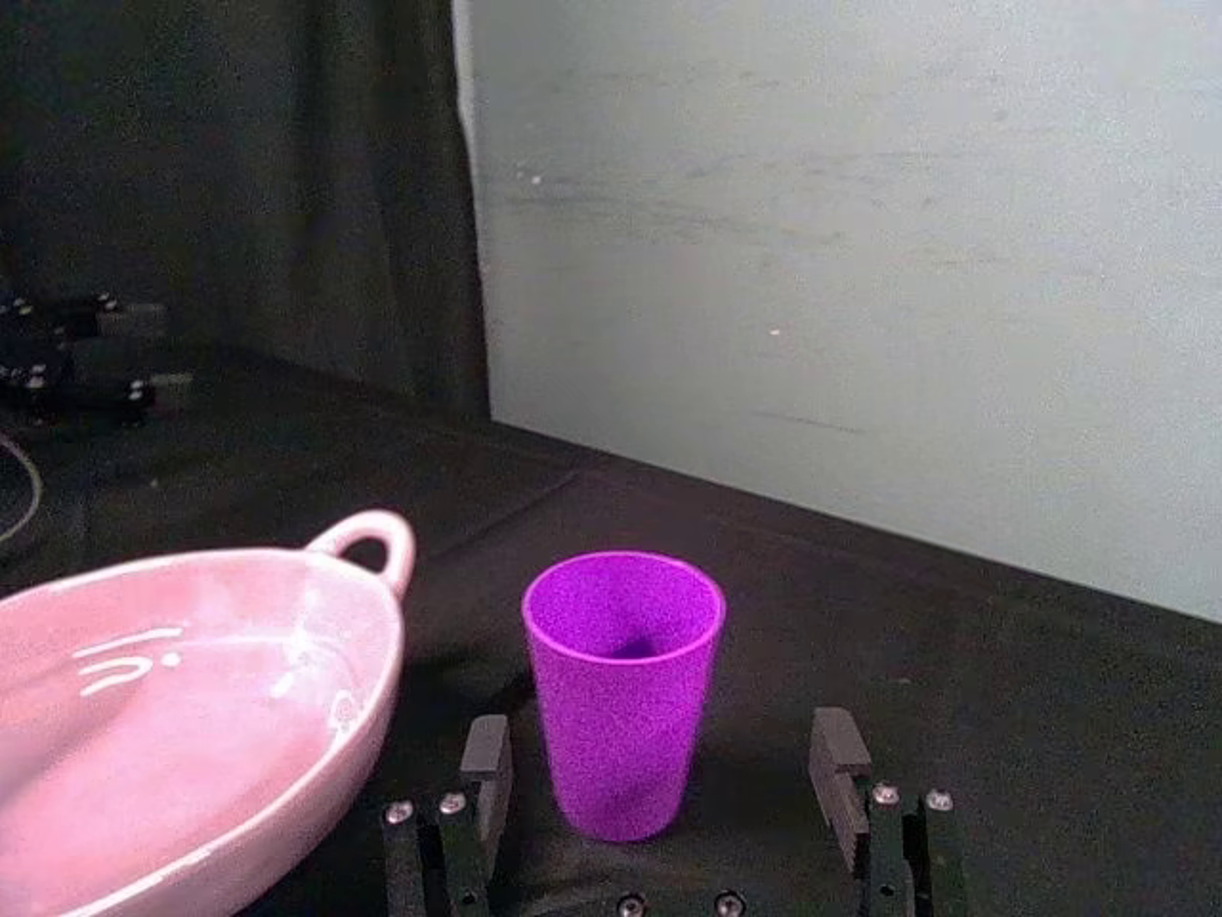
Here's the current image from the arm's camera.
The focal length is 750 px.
Can u tell how long the cup at (621,621) is
Answer: 9.6 cm
For a two-finger grasp, how wide is the cup at (621,621)?
Answer: 5.4 cm
Estimate the camera's range to the bowl at (197,702).
Answer: 28.9 cm
What's the depth to the cup at (621,621)?
Answer: 28.0 cm
